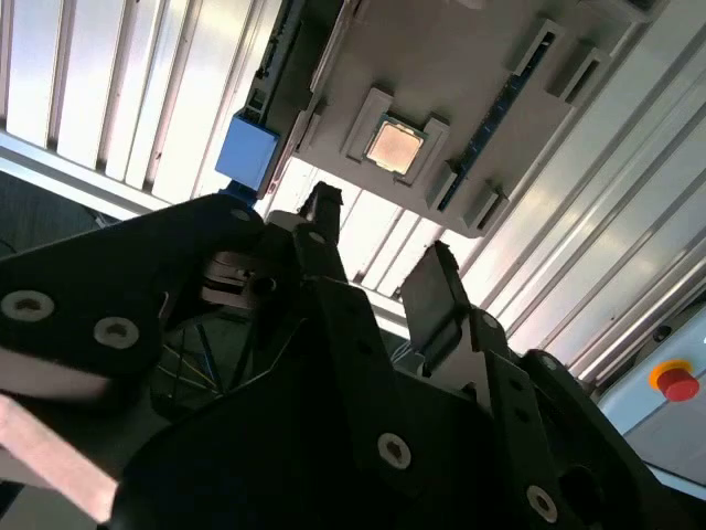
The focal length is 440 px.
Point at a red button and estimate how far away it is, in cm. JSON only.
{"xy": [677, 385], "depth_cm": 37.7}
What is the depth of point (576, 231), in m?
0.373
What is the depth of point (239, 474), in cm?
6.1
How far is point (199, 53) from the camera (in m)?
0.314
